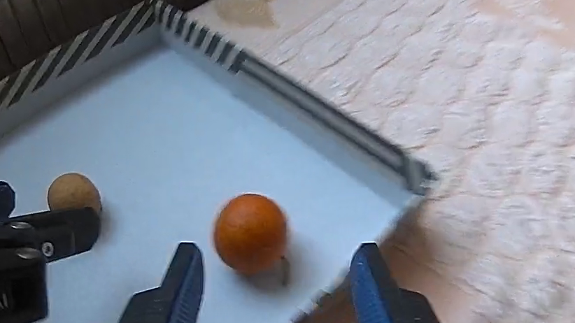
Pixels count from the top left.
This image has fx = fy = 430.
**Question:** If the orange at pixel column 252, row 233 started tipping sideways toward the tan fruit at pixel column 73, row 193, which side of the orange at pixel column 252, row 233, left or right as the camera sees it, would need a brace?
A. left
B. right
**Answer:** A

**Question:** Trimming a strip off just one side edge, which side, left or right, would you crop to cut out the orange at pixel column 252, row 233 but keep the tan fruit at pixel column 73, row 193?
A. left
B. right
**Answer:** B

